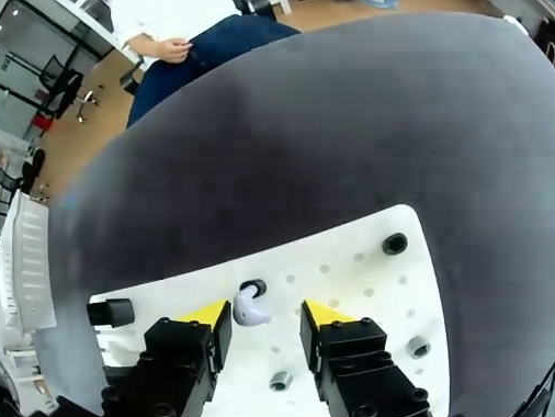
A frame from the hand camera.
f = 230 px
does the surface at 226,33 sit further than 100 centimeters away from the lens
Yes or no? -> no
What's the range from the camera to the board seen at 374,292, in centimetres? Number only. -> 11.2
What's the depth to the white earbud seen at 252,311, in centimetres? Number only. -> 9.6
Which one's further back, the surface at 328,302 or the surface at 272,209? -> surface at 272,209
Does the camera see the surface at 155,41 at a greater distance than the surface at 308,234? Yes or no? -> yes
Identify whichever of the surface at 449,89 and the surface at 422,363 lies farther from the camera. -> surface at 449,89
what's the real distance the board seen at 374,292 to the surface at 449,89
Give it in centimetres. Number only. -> 16.2
